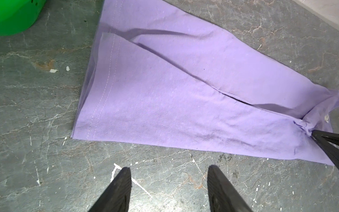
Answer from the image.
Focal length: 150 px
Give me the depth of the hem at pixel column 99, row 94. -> 18.8 cm
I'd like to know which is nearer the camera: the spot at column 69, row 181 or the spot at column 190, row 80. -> the spot at column 69, row 181
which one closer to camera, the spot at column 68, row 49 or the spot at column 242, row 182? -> the spot at column 68, row 49
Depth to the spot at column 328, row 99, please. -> 38.7 cm
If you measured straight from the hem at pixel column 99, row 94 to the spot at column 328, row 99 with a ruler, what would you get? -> 53.8 cm
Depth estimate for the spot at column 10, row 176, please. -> 15.7 cm
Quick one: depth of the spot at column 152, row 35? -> 21.6 cm
